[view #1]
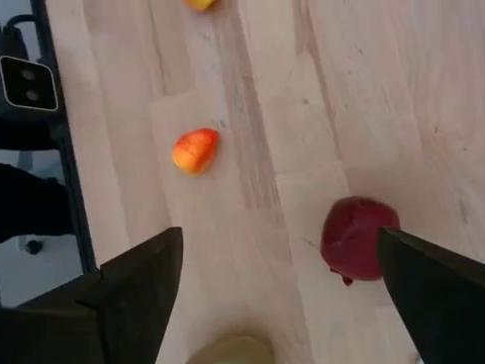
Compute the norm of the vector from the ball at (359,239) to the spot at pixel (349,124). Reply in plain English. Best guess: 7.7 cm.
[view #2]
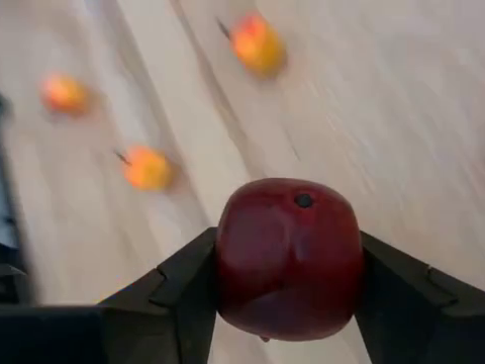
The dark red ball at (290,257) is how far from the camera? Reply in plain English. The depth is 7.9 cm.
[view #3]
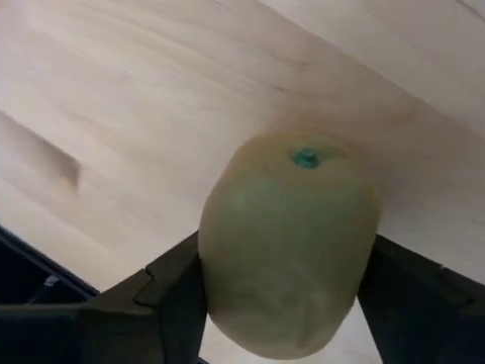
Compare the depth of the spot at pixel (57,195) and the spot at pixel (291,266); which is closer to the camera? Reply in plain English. That would be the spot at pixel (291,266).
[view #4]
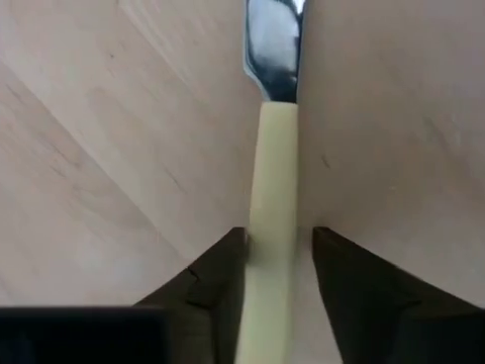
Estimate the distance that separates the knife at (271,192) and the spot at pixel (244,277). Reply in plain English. I'd say 2.6 cm.
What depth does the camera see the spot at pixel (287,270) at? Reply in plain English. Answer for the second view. The spot at pixel (287,270) sits about 7.8 cm away.
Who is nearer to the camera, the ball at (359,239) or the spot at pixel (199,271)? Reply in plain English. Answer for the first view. The ball at (359,239) sits closer.
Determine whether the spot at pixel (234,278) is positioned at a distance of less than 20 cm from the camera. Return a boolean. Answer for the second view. true
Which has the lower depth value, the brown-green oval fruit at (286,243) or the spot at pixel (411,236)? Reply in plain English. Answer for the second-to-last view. That's the brown-green oval fruit at (286,243).
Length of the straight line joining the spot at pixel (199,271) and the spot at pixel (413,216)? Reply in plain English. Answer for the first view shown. Close to 15.8 cm.
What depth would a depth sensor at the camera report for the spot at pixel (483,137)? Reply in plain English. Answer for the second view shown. It's roughly 14.9 cm from the lens.
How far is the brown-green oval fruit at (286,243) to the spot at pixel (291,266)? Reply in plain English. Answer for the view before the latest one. Estimated: 0.6 cm.
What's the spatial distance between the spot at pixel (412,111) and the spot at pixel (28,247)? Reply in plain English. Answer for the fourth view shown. 16.1 cm
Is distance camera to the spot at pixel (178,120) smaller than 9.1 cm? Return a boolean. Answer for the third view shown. false
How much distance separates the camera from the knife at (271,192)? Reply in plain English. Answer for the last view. It's about 9.4 cm away.
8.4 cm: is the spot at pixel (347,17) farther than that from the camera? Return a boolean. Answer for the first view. true
